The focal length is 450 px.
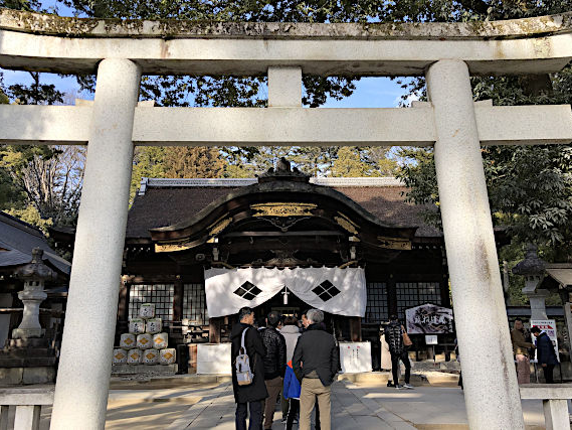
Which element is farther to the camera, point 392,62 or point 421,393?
point 421,393

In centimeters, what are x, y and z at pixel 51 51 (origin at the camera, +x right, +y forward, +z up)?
(-253, 486, 176)

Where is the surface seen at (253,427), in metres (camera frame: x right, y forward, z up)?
(-0.33, 4.68, -2.20)

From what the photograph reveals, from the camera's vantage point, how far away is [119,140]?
4717mm

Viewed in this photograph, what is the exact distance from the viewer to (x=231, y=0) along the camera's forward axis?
30.7 ft

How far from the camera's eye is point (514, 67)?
526 centimetres

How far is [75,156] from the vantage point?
79.0ft

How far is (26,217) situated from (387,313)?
1675cm

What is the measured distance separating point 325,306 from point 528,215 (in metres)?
5.66

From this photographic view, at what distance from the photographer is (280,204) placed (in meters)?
12.0

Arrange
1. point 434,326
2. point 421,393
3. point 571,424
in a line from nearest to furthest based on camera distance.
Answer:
point 571,424 < point 421,393 < point 434,326

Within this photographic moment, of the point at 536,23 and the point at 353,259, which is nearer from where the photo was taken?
the point at 536,23

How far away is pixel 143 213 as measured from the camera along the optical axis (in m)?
16.4

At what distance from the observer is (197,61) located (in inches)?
198

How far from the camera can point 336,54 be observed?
16.5 feet

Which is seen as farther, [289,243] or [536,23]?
[289,243]

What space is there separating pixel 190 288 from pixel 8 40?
34.0 feet

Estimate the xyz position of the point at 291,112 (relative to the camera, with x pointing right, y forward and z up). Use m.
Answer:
(0.05, 4.86, 1.10)

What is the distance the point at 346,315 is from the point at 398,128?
338 inches

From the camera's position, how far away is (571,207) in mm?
8709

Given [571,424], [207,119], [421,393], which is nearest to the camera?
[207,119]

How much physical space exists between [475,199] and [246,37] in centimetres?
300

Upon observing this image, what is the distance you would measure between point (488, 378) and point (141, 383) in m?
9.06
